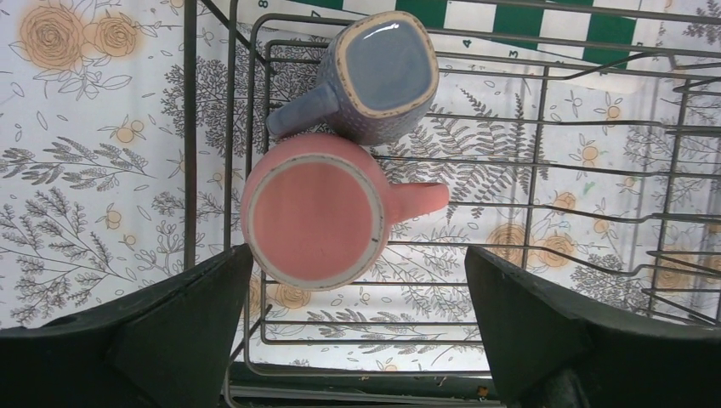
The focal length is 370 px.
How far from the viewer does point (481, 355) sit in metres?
0.302

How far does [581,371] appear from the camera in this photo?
0.070 m

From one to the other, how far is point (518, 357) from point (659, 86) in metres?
0.302

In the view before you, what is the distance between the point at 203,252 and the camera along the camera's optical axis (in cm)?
27.2

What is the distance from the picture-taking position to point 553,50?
0.899 feet

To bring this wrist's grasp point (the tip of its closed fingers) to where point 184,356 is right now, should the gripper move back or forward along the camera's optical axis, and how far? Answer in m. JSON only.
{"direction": "back", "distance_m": 0.056}

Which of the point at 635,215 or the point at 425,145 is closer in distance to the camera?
the point at 425,145

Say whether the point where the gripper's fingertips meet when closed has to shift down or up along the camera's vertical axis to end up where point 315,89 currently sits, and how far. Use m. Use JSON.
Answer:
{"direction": "up", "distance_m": 0.074}

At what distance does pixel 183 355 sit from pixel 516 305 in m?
0.088

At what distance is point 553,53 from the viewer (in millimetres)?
274

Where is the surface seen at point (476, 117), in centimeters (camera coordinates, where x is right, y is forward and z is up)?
(8.0, 25.7, 6.3)

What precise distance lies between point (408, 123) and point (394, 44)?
37mm

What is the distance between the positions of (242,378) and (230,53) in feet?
0.794

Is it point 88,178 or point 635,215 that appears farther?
point 635,215

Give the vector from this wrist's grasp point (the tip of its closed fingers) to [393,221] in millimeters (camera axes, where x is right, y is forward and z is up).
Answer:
(16, 12, 13)

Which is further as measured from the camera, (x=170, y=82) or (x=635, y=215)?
(x=635, y=215)

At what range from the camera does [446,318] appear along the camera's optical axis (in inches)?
11.62

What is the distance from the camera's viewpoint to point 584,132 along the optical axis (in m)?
0.286

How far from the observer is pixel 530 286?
0.096 meters

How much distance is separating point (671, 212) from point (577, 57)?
152 mm

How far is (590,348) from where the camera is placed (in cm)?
6.7

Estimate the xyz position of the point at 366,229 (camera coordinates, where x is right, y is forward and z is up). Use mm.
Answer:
(2, 150, -9)

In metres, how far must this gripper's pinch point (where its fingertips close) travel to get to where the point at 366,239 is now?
0.007

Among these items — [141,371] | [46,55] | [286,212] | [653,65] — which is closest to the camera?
[141,371]

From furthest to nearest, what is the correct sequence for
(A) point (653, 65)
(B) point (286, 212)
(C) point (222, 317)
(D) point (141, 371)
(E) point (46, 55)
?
(A) point (653, 65)
(E) point (46, 55)
(B) point (286, 212)
(C) point (222, 317)
(D) point (141, 371)

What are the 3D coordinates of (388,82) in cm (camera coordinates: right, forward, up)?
(1.1, 15.6, 5.3)

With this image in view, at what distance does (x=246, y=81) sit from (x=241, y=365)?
0.717 ft
